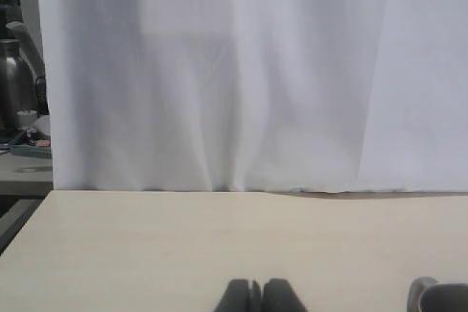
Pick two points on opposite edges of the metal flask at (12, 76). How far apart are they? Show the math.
Real size ≈ 14.6 cm
Edges: (6, 39), (19, 111)
Apparent size = √((19 − 6)² + (111 − 39)²) = 73 px
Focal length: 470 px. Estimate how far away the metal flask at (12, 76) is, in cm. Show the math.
Distance from the camera = focal length × real size / apparent size = 470 × 14.6 / 73 = 94.0 cm
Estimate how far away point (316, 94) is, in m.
0.634
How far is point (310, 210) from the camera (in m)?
0.657
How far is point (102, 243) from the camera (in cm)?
55.9
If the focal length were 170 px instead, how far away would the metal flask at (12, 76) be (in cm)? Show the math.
Distance from the camera = focal length × real size / apparent size = 170 × 14.6 / 73 = 34.0 cm
